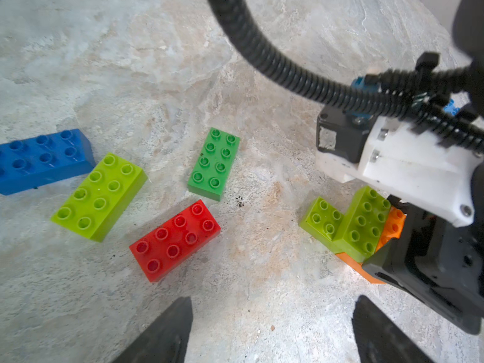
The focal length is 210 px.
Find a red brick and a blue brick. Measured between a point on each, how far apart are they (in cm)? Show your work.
Red brick: at (175, 240), depth: about 16.9 cm
Blue brick: at (34, 160), depth: about 16.5 cm
Gap in the image plane: about 12.4 cm
Depth gap = 16.9 - 16.5 = 0.4 cm
Distance = sqrt(gap in the image plane^2 + depth gap^2) = sqrt(12.4^2 + 0.4^2) = 12.4 cm
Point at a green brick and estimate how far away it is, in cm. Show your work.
Location: (213, 164)
Edges: (202, 195), (225, 132)
Apparent span = sqrt((225 - 202)^2 + (195 - 132)^2) = 67 px
True span: about 6.5 cm
Distance from the camera = focal length * true span / apparent span = 210 * 6.5 / 67 = 20.4 cm
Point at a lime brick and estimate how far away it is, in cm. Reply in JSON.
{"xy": [98, 196], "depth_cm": 16.7}
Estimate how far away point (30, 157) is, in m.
0.165
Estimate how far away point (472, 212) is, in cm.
11.7
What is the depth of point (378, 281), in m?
0.205
